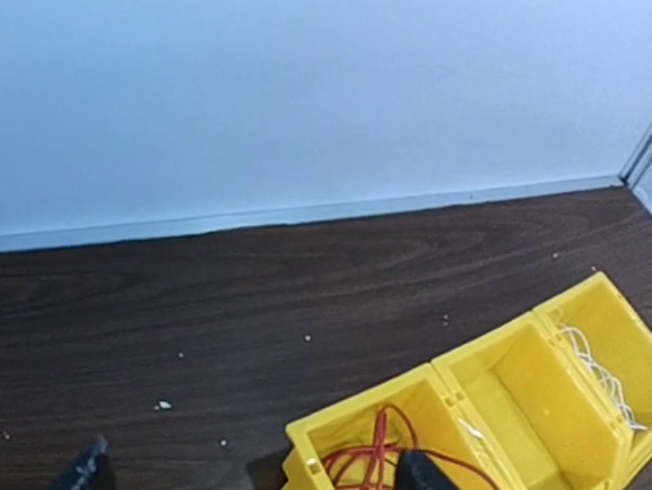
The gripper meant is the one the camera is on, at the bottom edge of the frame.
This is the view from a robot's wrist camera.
Q: Would you say the yellow plastic three-compartment bin at (512, 404) is less than 30 cm from the gripper's fingertips? Return a boolean.
A: False
